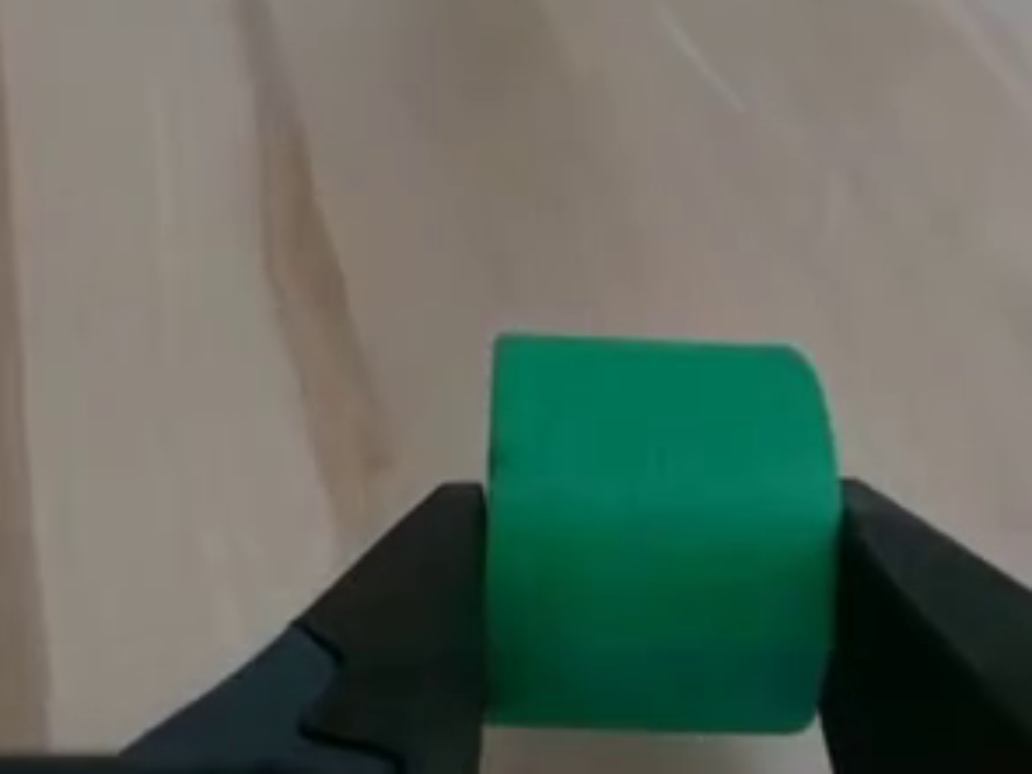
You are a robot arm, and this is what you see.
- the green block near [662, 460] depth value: 96 millimetres.
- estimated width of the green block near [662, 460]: 29 millimetres.
